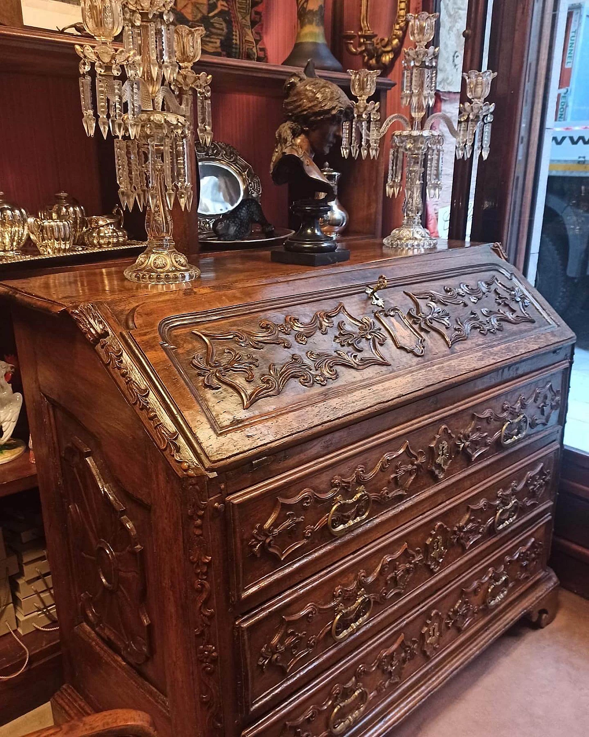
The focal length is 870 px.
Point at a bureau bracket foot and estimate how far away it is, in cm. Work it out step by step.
Location: (544, 610)
Opposite edges: (532, 626), (558, 587)
Span in the image = sqrt((558 - 532)^2 + (626 - 587)^2) = 47 px
Actual span ≈ 12.3 cm
Distance = focal length * actual span / span in the image = 870 * 12.3 / 47 = 227.7 cm
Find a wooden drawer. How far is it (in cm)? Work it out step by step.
Location: (377, 484)
Opposite edges: (233, 570), (563, 384)
Span in the image = sqrt((563 - 233)^2 + (570 - 384)^2) = 379 px
Actual span ≈ 73.4 cm
Distance = focal length * actual span / span in the image = 870 * 73.4 / 379 = 168.5 cm
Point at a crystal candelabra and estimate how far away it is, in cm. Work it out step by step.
Location: (417, 130)
Opposite edges: (403, 247), (432, 14)
Span in the image = sqrt((432 - 403)^2 + (247 - 14)^2) = 235 px
Actual span ≈ 57.8 cm
Distance = focal length * actual span / span in the image = 870 * 57.8 / 235 = 214.0 cm
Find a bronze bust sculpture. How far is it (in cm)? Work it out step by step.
Location: (301, 150)
Opposite edges: (305, 262), (311, 63)
Span in the image = sqrt((311 - 305)^2 + (262 - 63)^2) = 199 px
Actual span ≈ 43.0 cm
Distance = focal length * actual span / span in the image = 870 * 43.0 / 199 = 188.0 cm
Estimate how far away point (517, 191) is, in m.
2.482
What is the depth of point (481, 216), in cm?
252.2
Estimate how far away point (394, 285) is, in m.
1.917
